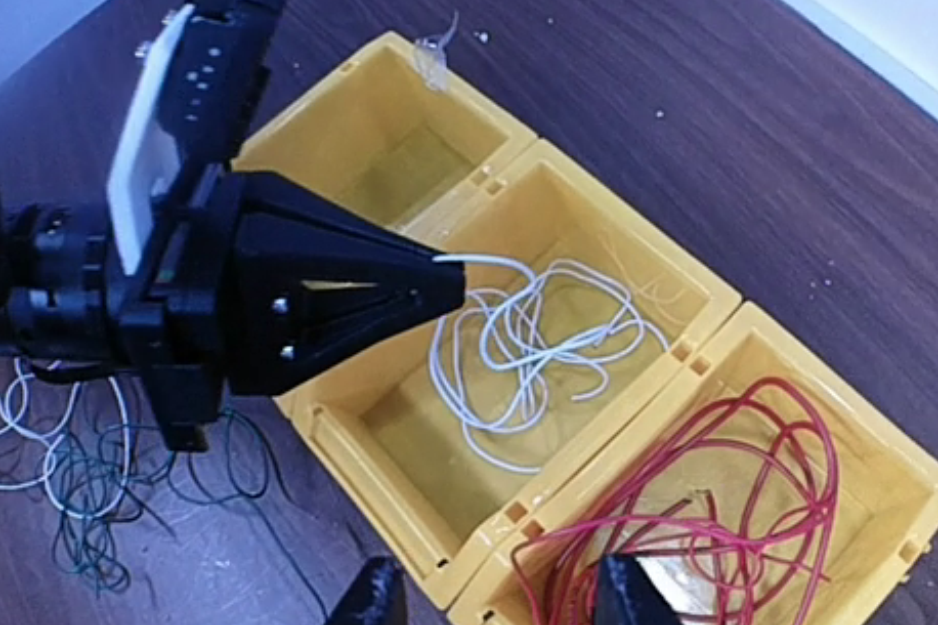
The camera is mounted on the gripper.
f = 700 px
Measured from the fingertips, the yellow divided tray located at 896,492 is 230 mm away.
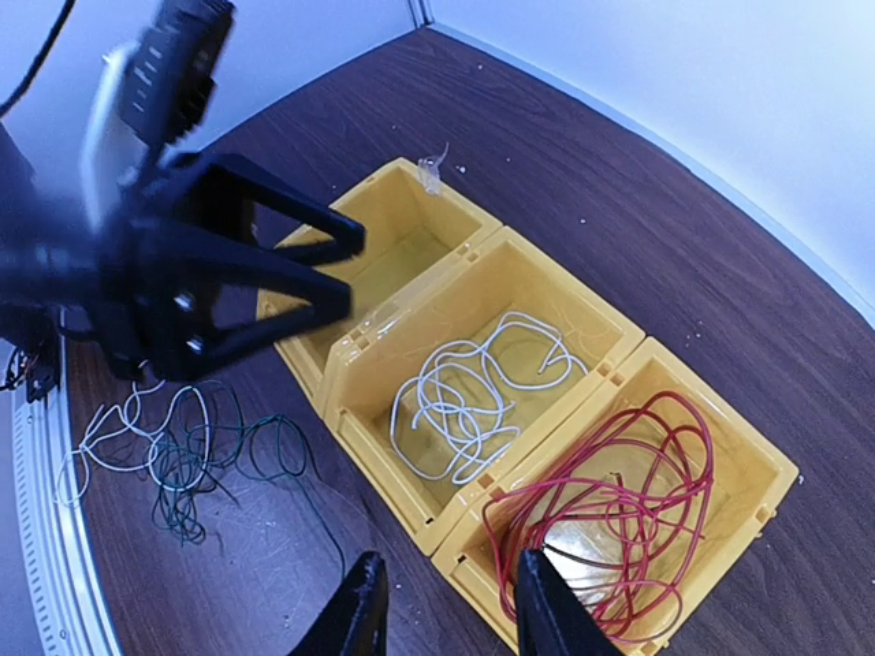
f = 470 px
Measured from the fingertips, the yellow divided tray located at 502,276 is 251 mm away.
